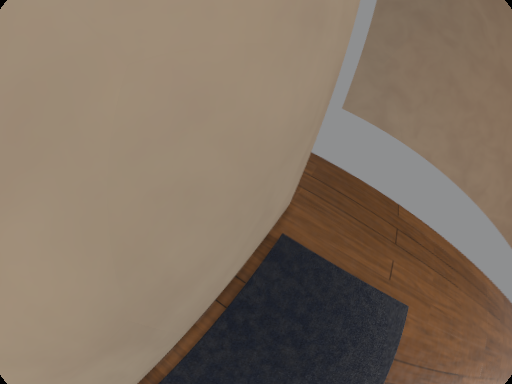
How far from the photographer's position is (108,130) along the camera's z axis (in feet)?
0.283

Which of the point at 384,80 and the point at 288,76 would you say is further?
the point at 384,80

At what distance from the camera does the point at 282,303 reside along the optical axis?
0.707m

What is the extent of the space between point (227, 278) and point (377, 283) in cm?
80.2

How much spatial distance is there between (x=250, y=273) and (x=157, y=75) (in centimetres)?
83.2

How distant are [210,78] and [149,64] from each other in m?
0.060

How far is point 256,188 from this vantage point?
39.8 centimetres

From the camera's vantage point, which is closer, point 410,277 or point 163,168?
point 163,168

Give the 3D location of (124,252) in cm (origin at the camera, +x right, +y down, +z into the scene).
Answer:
(-12.6, 5.8, 14.5)

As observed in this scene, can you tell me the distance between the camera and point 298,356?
0.552 meters

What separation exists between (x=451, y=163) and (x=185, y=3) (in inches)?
130.53

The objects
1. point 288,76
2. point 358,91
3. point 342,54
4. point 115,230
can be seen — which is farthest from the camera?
point 358,91

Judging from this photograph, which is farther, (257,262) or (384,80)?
(384,80)

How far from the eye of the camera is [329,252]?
2.990 feet

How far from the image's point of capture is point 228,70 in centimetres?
14.6

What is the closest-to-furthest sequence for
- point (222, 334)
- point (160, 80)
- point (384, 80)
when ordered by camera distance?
1. point (160, 80)
2. point (222, 334)
3. point (384, 80)

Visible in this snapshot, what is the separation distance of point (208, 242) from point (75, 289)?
23.7 centimetres

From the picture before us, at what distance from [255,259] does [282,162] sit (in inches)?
21.47

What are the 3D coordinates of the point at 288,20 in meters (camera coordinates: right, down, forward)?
(0.039, -0.208, 0.161)

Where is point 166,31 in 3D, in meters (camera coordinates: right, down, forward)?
(-0.055, -0.099, 0.078)

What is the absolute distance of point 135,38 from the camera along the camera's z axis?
6.6 cm

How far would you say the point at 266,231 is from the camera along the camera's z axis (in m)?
0.865

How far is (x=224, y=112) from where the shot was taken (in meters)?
0.178
